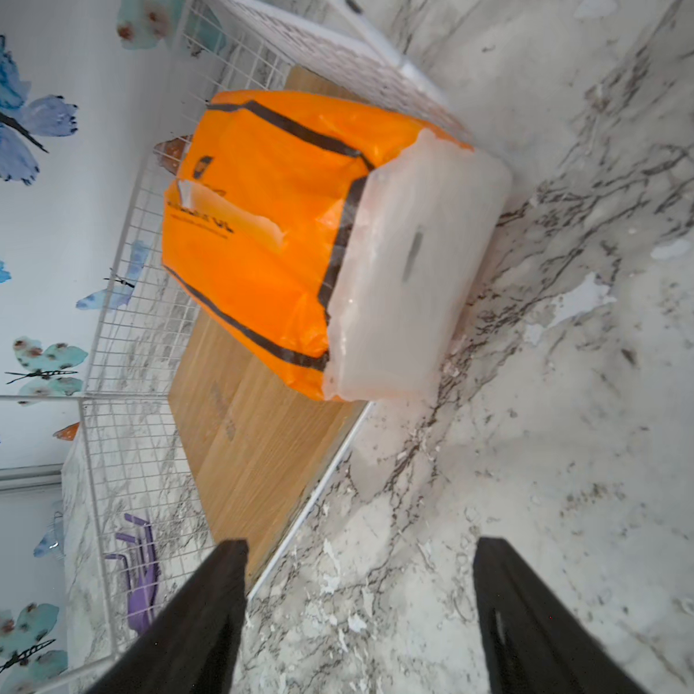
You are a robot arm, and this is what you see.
what's the forward distance to the bright orange pack at pixel (284,155) from the fingertips along the tool axis
A. 86 mm B. 280 mm C. 189 mm D. 128 mm
Answer: A. 86 mm
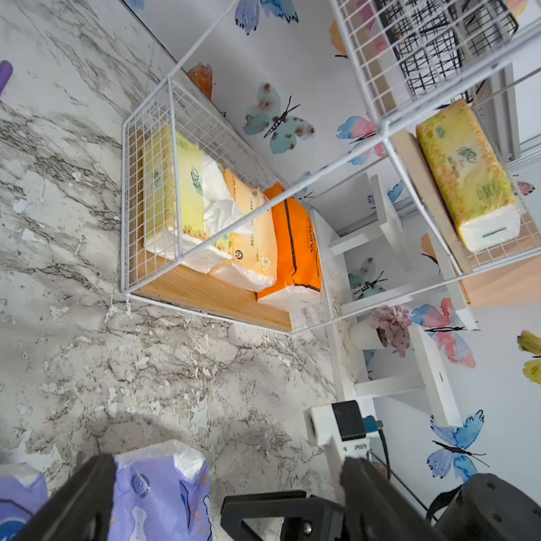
what's the forward distance to the yellow wrapper at pixel (474,183) from the fingertips along the tool axis
A. 134 mm B. 254 mm C. 71 mm
Answer: B. 254 mm
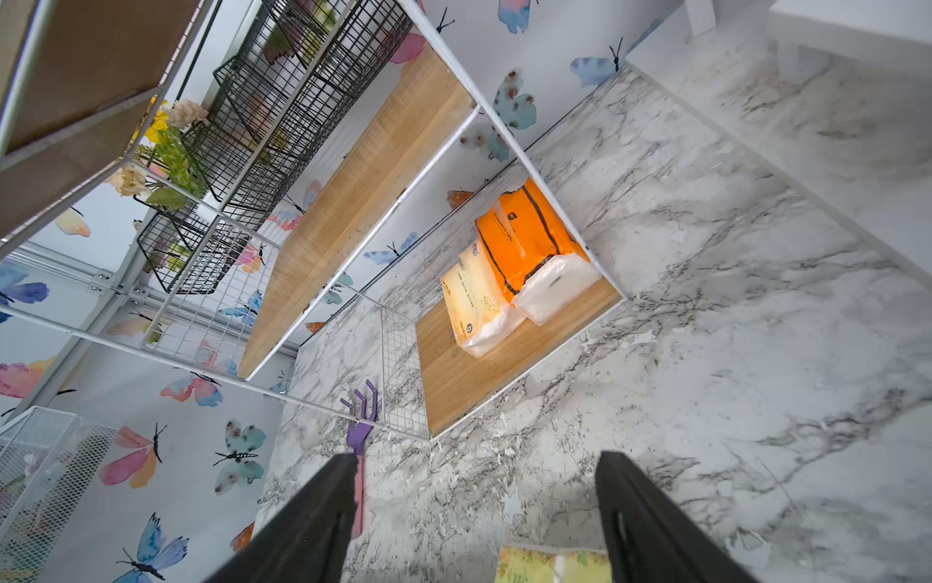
what's the forward distance to the orange pack at pixel (525,235) from the fingertips along the tool axis
A. 185 mm B. 82 mm C. 123 mm D. 278 mm
Answer: D. 278 mm
